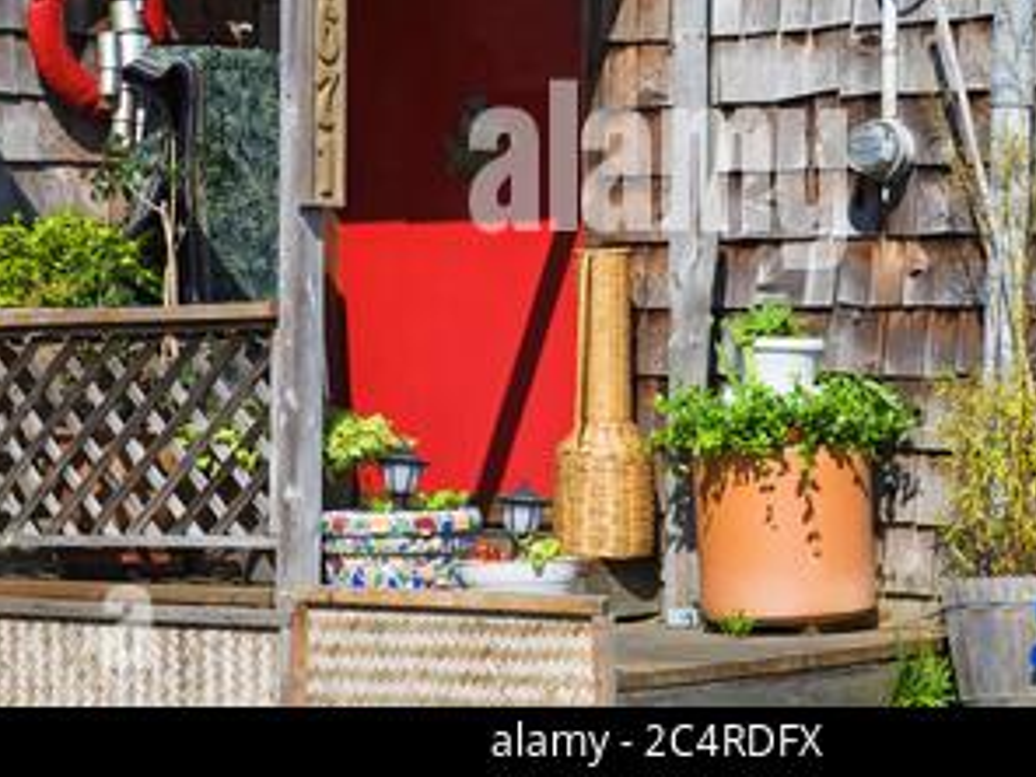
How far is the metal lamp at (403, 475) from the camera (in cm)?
1055.5
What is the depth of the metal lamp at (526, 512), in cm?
1080.5
